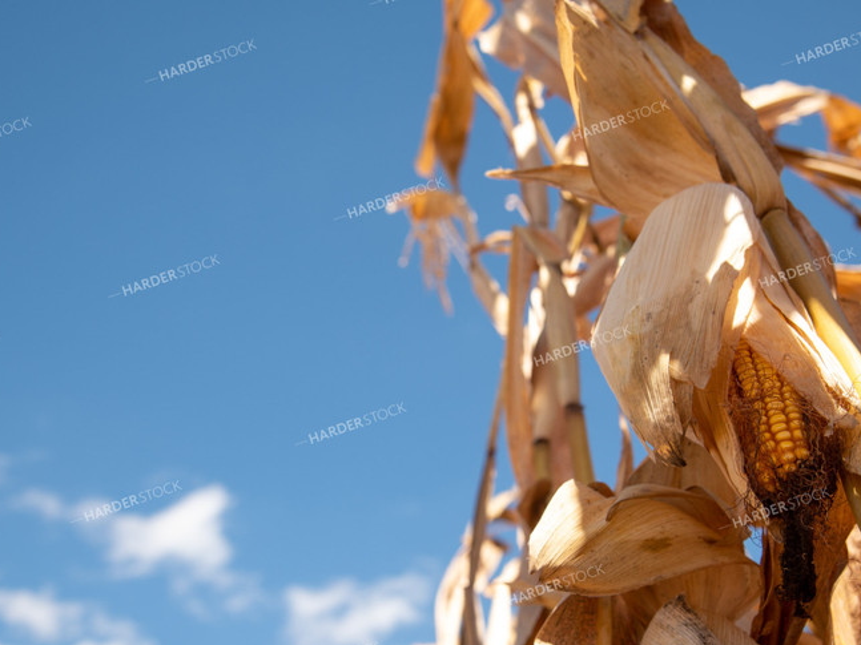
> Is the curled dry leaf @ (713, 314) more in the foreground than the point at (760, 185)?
Yes.
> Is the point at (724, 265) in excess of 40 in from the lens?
No.
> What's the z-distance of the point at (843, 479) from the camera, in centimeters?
Approx. 61.9 cm.
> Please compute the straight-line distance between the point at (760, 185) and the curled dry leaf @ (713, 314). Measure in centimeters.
Approx. 16.8 cm.
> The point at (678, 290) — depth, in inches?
Approx. 24.7 in.
